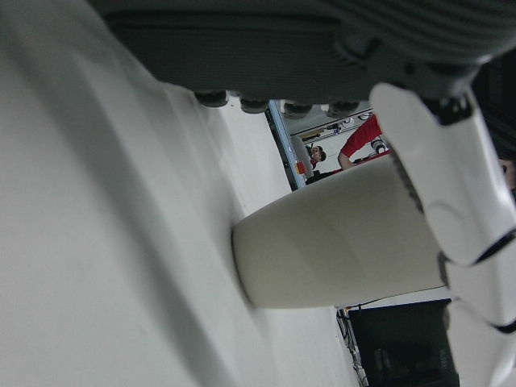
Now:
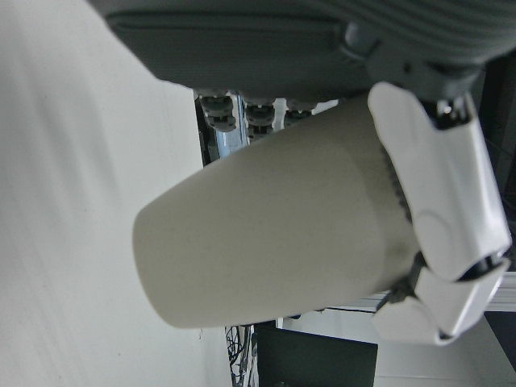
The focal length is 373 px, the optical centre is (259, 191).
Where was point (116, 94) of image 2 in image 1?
hidden
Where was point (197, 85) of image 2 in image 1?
on the gripper
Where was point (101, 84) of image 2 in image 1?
hidden
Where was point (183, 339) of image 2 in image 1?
[338, 349]
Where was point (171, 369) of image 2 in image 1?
[343, 372]
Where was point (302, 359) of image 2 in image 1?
[391, 326]
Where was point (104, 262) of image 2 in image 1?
[318, 326]
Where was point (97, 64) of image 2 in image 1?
hidden
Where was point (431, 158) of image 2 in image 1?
moved
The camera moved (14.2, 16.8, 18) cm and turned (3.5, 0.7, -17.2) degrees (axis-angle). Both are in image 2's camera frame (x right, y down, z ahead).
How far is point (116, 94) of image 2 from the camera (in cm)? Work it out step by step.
Match in image 1: hidden, so can't triangulate
Depth by eye ~ 33.3 cm
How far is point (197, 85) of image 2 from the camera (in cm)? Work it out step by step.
Match in image 1: it moves with the camera, so can't triangulate
Depth by eye ~ 9.8 cm
